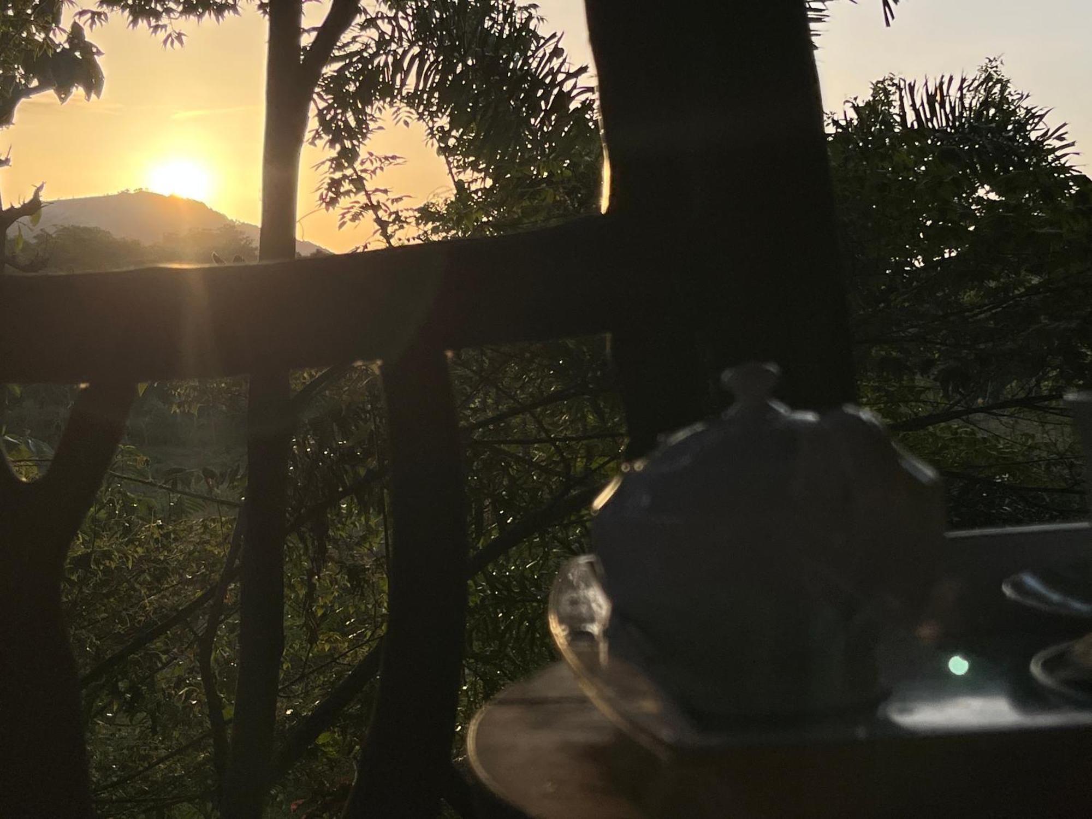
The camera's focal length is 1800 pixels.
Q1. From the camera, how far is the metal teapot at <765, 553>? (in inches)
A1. I'd estimate 28.0 in.

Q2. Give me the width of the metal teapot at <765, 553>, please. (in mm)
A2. Maybe 140 mm.

